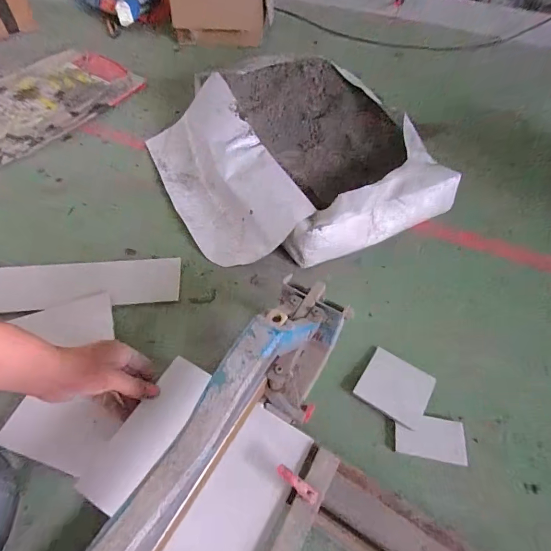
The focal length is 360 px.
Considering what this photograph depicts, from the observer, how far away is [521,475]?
1.718 feet

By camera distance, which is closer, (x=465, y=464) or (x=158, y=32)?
(x=465, y=464)

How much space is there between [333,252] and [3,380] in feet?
1.781

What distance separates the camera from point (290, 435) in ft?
1.625

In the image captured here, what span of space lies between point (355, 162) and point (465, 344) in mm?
506

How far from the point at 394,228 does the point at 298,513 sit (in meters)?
0.555

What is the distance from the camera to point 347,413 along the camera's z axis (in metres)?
0.561

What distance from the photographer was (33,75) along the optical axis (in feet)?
3.688

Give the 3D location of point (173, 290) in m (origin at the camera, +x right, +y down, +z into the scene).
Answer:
(-0.189, 0.027, 0.670)

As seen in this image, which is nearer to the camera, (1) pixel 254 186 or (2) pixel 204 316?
(2) pixel 204 316

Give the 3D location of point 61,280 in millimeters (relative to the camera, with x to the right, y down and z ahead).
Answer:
(-388, 9, 656)

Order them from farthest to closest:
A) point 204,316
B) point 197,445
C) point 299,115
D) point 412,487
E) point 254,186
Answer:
point 299,115 → point 254,186 → point 204,316 → point 412,487 → point 197,445

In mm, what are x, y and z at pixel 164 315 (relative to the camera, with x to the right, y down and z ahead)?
(-198, 72, 646)

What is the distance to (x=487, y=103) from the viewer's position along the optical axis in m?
1.620

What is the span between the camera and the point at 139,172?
884mm

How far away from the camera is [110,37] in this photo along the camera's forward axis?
1399mm

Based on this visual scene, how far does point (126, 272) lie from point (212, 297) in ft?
0.561

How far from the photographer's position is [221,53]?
129.9cm

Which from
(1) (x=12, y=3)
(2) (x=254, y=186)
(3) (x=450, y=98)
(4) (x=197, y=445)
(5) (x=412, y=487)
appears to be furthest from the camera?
(3) (x=450, y=98)

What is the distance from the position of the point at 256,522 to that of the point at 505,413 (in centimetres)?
42.2

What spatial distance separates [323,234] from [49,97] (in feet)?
3.163

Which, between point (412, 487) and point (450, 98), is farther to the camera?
point (450, 98)

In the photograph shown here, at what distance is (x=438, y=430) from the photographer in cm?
53.8
